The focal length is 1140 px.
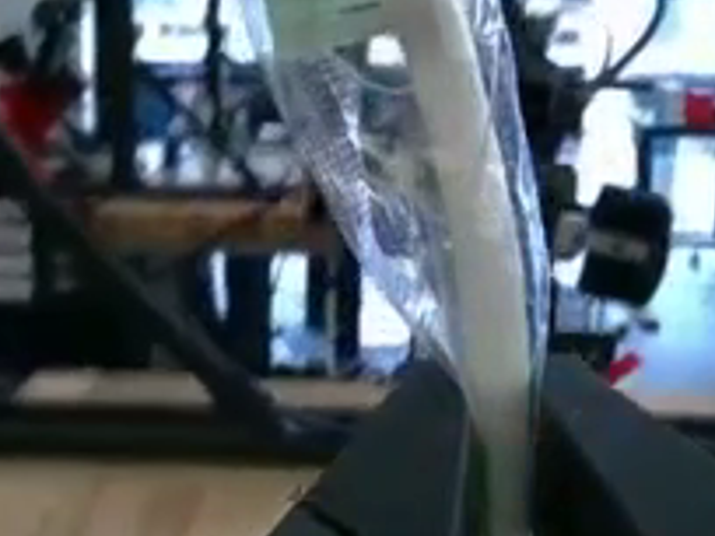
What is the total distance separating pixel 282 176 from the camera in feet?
6.433

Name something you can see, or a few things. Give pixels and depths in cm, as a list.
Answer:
- wrapped toothbrush (397, 61): 12.5 cm

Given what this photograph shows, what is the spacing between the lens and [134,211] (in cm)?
177.6

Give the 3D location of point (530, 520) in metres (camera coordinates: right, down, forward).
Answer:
(0.015, 0.021, 0.097)

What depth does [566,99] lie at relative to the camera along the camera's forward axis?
57.2 centimetres

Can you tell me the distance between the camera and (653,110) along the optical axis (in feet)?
13.929

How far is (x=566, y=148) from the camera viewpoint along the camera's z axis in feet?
1.892

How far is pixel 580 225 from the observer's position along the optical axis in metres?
0.581

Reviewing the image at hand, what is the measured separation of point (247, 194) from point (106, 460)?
3.641 ft

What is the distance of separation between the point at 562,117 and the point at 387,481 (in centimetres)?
51.3

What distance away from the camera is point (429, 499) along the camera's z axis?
7.6cm

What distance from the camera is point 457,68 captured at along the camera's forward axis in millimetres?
124

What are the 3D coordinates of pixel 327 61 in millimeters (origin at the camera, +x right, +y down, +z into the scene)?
(-3, -23, 126)
